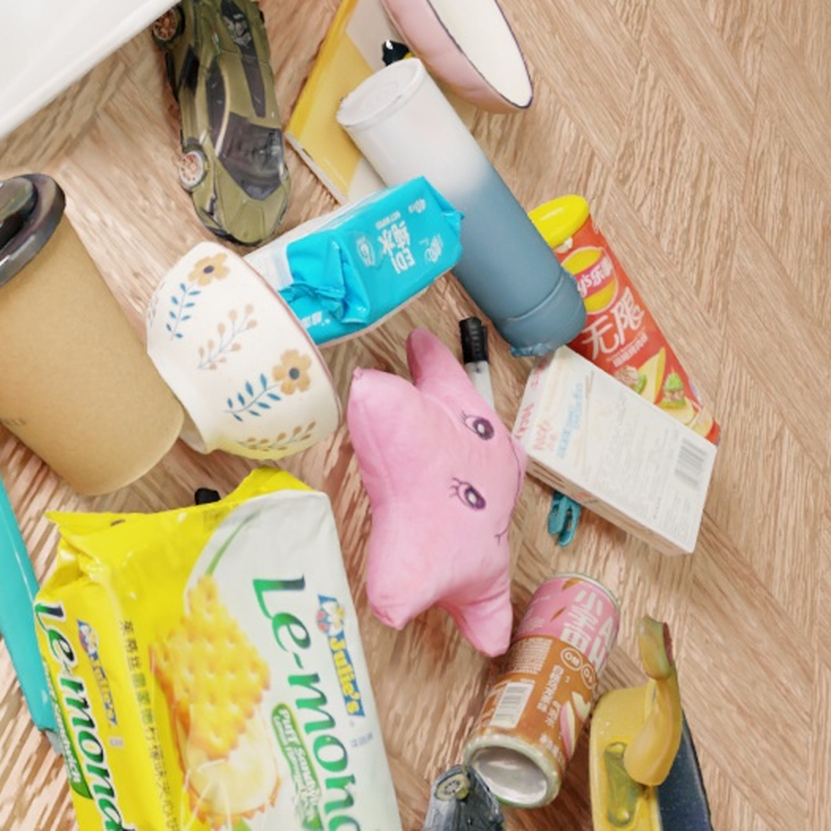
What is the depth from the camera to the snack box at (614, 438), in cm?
99.7
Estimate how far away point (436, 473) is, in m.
0.78
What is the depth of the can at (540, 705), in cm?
86.2
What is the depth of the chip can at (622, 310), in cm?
106.0
